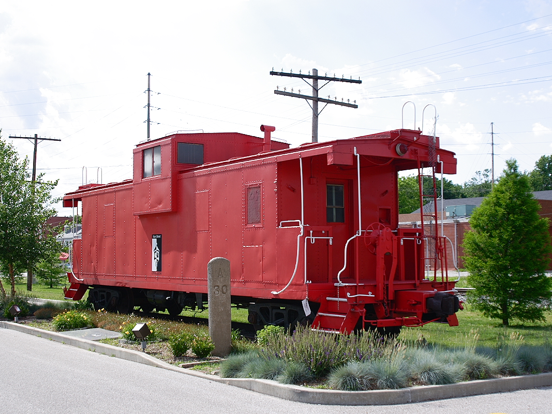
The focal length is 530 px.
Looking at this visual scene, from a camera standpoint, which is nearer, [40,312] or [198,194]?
[198,194]

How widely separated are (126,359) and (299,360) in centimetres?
382

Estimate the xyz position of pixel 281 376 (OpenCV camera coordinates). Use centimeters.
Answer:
(8, 228, 716)

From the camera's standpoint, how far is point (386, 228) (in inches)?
372

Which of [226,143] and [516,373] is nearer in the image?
[516,373]

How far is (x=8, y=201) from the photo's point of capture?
56.6ft

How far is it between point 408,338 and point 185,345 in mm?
4146

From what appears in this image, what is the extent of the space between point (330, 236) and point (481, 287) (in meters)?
6.45

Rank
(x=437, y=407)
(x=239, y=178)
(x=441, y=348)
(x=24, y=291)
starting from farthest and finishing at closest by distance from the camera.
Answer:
(x=24, y=291) → (x=239, y=178) → (x=441, y=348) → (x=437, y=407)

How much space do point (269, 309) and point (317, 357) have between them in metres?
3.35

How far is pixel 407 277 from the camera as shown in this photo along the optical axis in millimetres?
10725

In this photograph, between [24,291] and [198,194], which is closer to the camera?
[198,194]

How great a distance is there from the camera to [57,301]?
64.9ft

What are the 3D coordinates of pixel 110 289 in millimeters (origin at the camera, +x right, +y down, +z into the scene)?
(-5078, 2523, 16394)

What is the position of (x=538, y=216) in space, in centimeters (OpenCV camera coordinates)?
(695, 24, 1411)

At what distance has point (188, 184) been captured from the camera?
41.5 ft

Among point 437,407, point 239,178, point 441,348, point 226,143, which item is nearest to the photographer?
point 437,407

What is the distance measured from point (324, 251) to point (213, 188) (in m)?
3.19

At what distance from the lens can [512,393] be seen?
7.04 m

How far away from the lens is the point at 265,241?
33.6ft

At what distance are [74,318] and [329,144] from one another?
8.06m

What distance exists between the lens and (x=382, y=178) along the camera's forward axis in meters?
11.3

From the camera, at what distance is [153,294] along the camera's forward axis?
14227 millimetres
